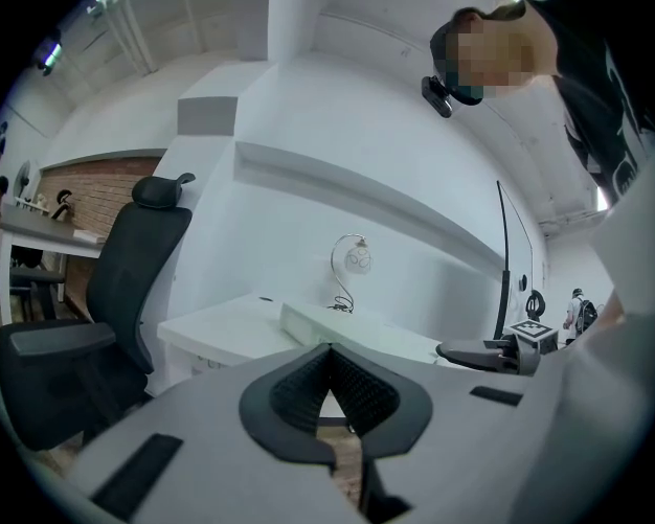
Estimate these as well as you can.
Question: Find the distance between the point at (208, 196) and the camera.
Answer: 60.1cm

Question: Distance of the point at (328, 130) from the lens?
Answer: 72.2cm

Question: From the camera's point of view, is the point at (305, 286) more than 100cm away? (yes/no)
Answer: No

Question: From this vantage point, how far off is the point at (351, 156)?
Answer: 73.3cm

